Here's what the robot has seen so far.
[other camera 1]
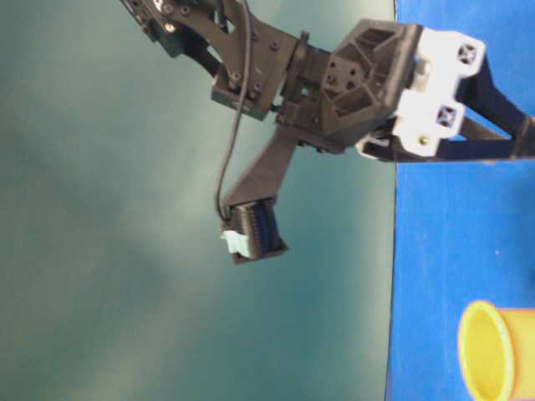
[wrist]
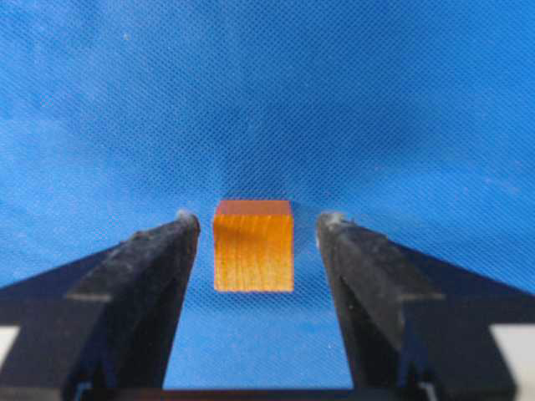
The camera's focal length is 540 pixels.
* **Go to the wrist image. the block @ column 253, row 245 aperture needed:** 2.4 cm
